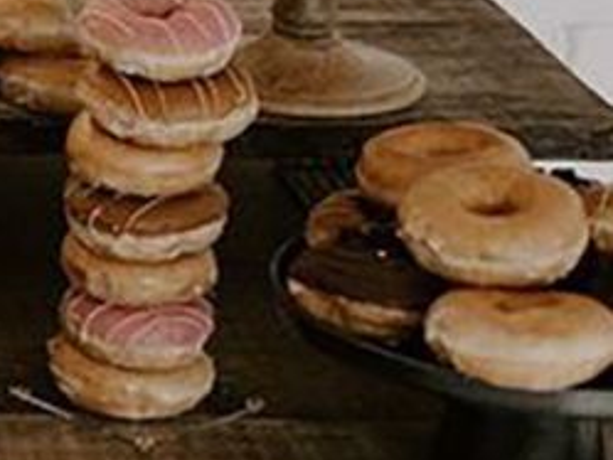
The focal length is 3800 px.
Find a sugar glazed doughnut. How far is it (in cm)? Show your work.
Pixel: (429, 153)
Opposite edges: (355, 170), (515, 138)
Span in the image = sqrt((515 - 355)^2 + (170 - 138)^2) = 163 px
True span: about 8.7 cm
Distance = focal length * true span / span in the image = 3800 * 8.7 / 163 = 202.8 cm
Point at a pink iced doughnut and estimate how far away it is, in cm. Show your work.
Pixel: (158, 30)
Opposite edges: (80, 23), (240, 38)
Span in the image = sqrt((240 - 80)^2 + (38 - 23)^2) = 161 px
True span: about 8.4 cm
Distance = focal length * true span / span in the image = 3800 * 8.4 / 161 = 198.3 cm
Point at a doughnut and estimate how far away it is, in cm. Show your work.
Pixel: (493, 225)
Opposite edges: (400, 215), (587, 234)
Span in the image = sqrt((587 - 400)^2 + (234 - 215)^2) = 188 px
True span: about 9.5 cm
Distance = focal length * true span / span in the image = 3800 * 9.5 / 188 = 192.0 cm
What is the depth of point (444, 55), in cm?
231.4
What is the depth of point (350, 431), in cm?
202.8
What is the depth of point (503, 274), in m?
1.908
